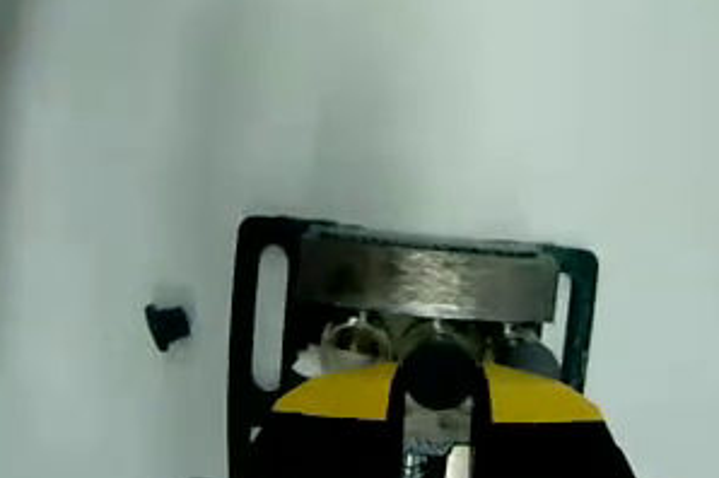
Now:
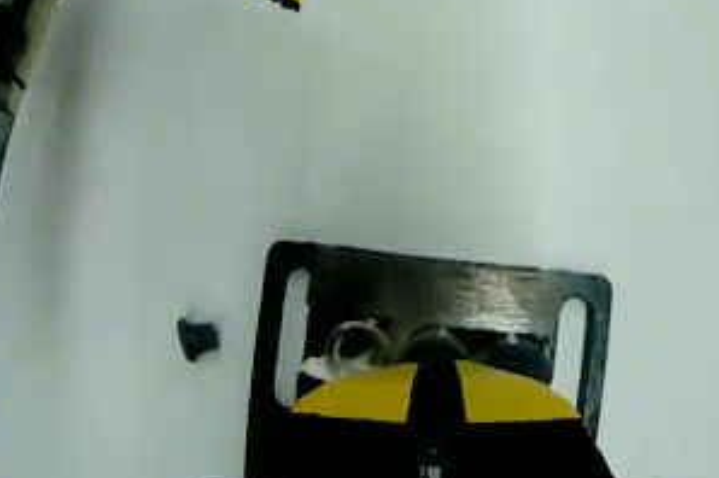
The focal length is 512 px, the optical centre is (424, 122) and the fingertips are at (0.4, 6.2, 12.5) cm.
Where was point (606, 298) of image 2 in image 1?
[592, 275]
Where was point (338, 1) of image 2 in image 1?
out of view
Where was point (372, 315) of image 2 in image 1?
[359, 305]
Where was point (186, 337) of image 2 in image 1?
[155, 325]
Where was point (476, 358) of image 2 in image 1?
[487, 356]
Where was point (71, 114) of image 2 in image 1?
[9, 85]
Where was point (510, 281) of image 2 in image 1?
[508, 267]
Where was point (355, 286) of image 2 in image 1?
[337, 271]
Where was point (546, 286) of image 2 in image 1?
[546, 273]
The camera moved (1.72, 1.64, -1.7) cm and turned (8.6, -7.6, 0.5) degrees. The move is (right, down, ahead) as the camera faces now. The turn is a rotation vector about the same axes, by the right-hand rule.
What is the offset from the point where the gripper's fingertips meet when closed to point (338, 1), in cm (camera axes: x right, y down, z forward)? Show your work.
Match in image 1: out of view, so can't triangulate
Estimated depth ≈ 23.5 cm
Right of the camera ≈ -4.0 cm
Down from the camera ≈ -5.7 cm
From the fingertips = (right, down, depth) − fingertips = (-4.0, -5.7, 23.5) − (0.4, 6.2, 12.5) = (-4.4, -11.9, 11.0) cm
Between the fingers? no
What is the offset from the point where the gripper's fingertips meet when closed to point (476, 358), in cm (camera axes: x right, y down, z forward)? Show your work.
Match in image 1: (487, 356)
Lens distortion: large, but it mostly cancels out here
Corrected for the turn = (487, 356) rotated by (-8.6, 7.6, -0.5) degrees = (569, 464)
Disparity in y = 464 − 358 = 106 px
Pixels from centre = 464 − 122 = 342 px
Depth = (focal length × move down − pixels from centre × move ahead) / disparity = (512 × 1.64 − 342 × (-1.7)) / 106 = (839.68 − (-581.4)) / 106 = 1421.08 / 106 = 13.4 cm
Right of the camera ≈ 1.5 cm
Down from the camera ≈ 6.7 cm
From the fingertips = (right, down, depth) − fingertips = (1.5, 6.7, 13.4) − (0.4, 6.2, 12.5) = (1.1, 0.5, 0.9) cm
Between the fingers? maybe
